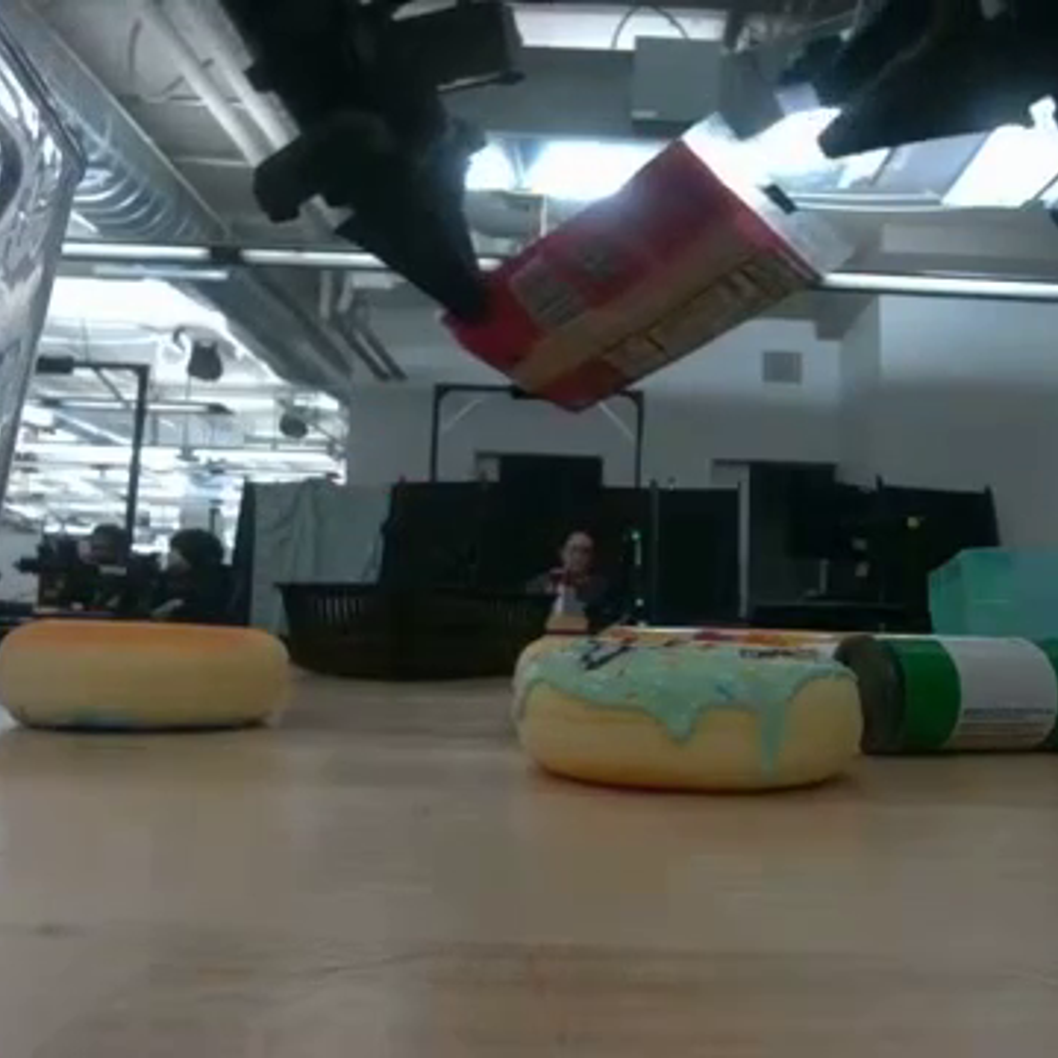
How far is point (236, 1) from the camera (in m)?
0.414
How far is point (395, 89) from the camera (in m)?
0.417
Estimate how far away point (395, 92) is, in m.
0.417
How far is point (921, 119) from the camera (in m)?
0.367
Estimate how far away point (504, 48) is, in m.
0.416
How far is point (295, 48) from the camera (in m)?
0.416
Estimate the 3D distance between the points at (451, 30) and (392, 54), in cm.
2.8
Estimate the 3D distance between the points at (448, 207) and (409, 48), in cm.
7.4
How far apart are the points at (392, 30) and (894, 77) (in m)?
0.214
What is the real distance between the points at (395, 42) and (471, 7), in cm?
3.7
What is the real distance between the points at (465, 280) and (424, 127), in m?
0.100
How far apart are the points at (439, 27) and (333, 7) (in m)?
0.047
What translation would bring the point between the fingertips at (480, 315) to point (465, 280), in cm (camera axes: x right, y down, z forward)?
-0.5, -1.4, -1.5
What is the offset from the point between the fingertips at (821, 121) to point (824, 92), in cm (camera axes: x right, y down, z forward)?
0.4, -1.9, 1.5
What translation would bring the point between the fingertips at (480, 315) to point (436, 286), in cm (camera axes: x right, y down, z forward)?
-1.9, -1.1, -1.4
